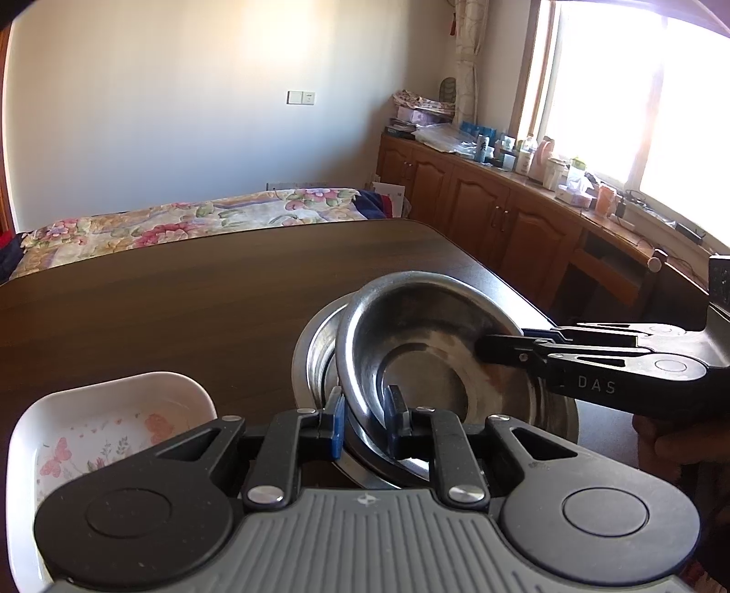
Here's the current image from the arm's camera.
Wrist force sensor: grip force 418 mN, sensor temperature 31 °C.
Q: From this vantage point, how far off is the spot at (183, 219), in m? Answer in a sentence.
A: From the viewpoint of this photo, the spot at (183, 219) is 1.085 m away.
Q: Depth-wise, the dark wooden table at (183, 297) or pixel (416, 226): which comes first? Answer in a sentence.
A: Of the dark wooden table at (183, 297) and pixel (416, 226), the shallower in depth is the dark wooden table at (183, 297).
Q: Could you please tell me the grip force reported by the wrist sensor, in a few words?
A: 418 mN
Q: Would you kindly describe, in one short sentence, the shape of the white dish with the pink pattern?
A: It is roughly square with rounded corners.
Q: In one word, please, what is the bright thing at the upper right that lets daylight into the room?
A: Window
Q: Can you estimate how far the dark wooden table at (183, 297) is from the spot at (183, 219), in m? Reply in plain English.
A: Straight-line distance, the spot at (183, 219) to the dark wooden table at (183, 297): 0.988 m.
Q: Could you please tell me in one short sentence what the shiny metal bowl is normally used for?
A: It is normally used for holding or mixing food.
